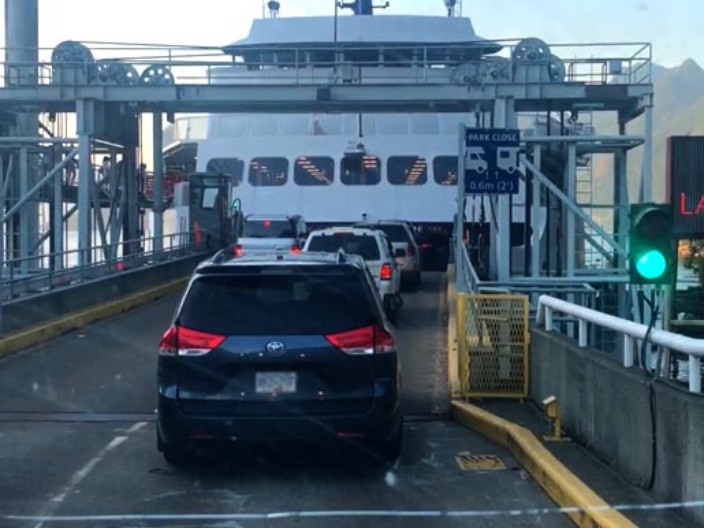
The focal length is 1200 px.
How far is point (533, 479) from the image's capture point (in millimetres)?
9629

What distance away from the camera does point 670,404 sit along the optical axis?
304 inches

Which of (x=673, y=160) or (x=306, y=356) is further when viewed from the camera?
(x=673, y=160)

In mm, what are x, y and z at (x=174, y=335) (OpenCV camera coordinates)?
(-1400, 565, 9481)

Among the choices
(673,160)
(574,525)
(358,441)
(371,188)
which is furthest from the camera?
(371,188)

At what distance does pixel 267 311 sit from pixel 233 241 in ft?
106

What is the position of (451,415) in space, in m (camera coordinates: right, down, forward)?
(1.09, 1.66, 13.16)

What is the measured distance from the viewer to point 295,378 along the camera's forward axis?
940 centimetres

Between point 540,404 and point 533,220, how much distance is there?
1170cm

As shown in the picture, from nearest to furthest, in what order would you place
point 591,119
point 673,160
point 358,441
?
point 358,441 < point 673,160 < point 591,119

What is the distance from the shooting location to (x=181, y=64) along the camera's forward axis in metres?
29.3

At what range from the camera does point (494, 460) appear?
34.5 ft

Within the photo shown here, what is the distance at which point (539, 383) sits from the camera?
12.7 m

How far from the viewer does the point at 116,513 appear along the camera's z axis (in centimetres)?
849

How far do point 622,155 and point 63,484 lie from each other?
2119 cm

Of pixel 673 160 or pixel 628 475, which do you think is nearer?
pixel 628 475

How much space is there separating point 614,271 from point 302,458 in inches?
623

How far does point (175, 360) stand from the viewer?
9.46m

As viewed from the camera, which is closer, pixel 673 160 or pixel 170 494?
pixel 170 494

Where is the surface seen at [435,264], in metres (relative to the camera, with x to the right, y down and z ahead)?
(2.92, 0.02, 42.04)

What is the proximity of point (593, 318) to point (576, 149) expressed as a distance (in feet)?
66.1

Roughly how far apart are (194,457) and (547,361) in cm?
388

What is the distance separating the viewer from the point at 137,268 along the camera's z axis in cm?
2872
